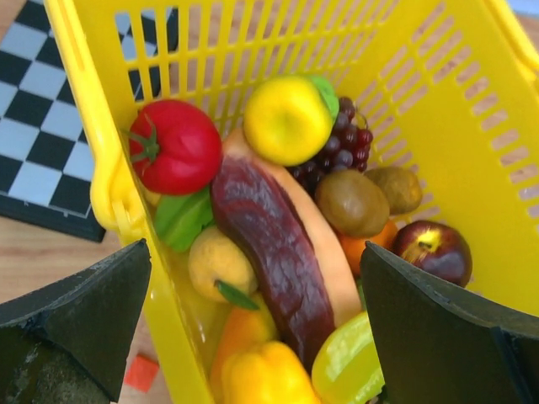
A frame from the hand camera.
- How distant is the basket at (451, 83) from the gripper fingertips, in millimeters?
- Approximately 272 mm
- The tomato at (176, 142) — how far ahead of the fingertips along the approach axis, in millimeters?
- Approximately 138 mm
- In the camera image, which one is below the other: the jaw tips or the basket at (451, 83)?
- The jaw tips
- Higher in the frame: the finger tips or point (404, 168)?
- Point (404, 168)
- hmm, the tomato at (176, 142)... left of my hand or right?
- Left
